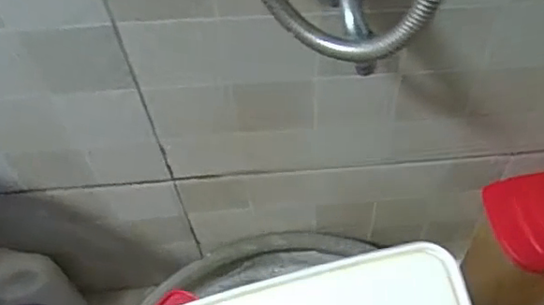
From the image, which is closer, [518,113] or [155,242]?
[518,113]

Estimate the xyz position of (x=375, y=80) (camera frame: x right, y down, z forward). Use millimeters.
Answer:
(94, -65, 507)

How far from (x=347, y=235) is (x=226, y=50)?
0.347m

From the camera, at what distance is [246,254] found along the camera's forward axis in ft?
2.438

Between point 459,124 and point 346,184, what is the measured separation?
0.558ft

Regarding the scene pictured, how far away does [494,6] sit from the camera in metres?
0.439

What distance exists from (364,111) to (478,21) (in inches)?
5.36

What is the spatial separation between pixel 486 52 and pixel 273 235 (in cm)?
35.9

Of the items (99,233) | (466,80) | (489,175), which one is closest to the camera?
(466,80)

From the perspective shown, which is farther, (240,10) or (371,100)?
(371,100)

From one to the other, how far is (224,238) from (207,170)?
14.8 centimetres

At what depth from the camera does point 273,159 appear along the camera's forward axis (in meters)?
0.611

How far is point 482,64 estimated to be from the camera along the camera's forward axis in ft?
1.638

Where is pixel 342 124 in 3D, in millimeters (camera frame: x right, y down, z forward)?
(69, -27, 555)

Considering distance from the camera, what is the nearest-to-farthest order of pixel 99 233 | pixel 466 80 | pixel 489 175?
1. pixel 466 80
2. pixel 489 175
3. pixel 99 233

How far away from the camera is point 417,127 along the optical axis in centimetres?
57.5

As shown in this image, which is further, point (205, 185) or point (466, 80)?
point (205, 185)

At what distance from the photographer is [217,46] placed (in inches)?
18.36

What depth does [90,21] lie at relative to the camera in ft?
1.437

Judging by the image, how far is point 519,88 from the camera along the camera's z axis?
538 mm

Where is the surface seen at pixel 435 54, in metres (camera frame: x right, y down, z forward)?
(0.141, -0.084, 0.479)

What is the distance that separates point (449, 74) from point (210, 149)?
0.246 metres

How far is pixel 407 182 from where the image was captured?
2.266 ft
